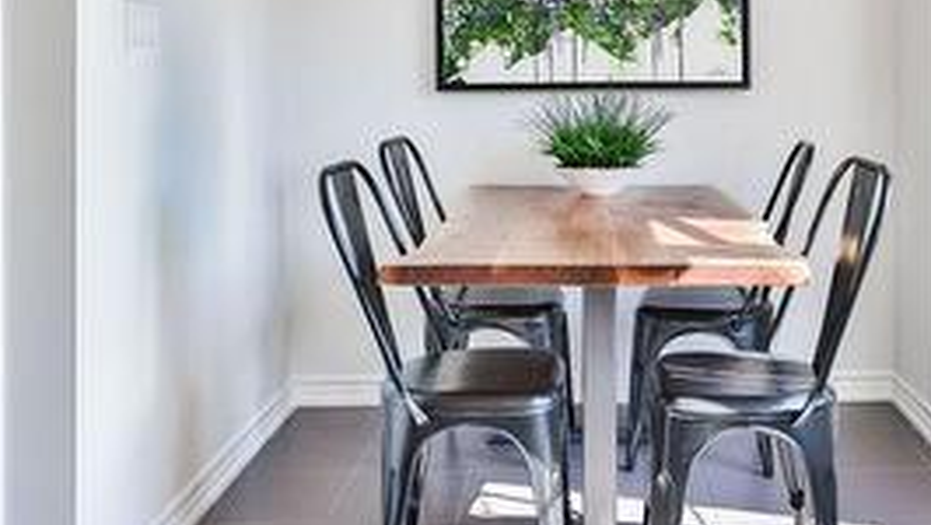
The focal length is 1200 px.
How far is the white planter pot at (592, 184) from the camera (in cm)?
363.5
